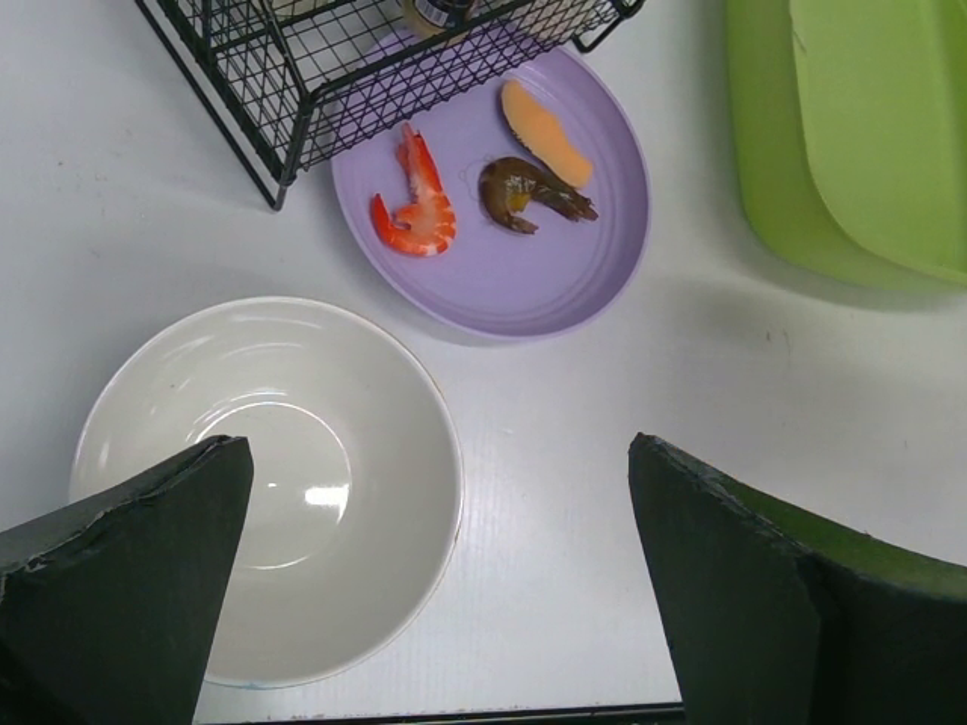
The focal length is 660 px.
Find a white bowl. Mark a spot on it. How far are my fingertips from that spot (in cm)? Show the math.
Where the fingertips would meet: pixel (437, 450), depth ~ 14.9 cm
White bowl: pixel (277, 370), depth ~ 29.7 cm
Forward = object depth - fingertip depth = 29.7 - 14.9 = 14.8 cm
Right of the fingertips ~ -7.4 cm
Down from the fingertips ~ -1.7 cm
Total distance = sqrt(forward**2 + right**2 + down**2) = sqrt(14.8**2 + (-7.4)**2 + (-1.7)**2) = 16.6 cm
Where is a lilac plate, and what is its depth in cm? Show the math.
Position in the image: (512, 286)
Opposite edges: (451, 100), (566, 329)
Apparent size = sqrt((566 - 451)**2 + (329 - 100)**2) = 256 px
True size ~ 15.5 cm
Distance from the camera = focal length * true size / apparent size = 660 * 15.5 / 256 = 40.0 cm
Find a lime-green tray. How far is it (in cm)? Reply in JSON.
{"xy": [904, 97], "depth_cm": 54.7}
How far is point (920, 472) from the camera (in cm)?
48.0
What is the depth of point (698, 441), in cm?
41.9
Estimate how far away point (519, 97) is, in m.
0.404
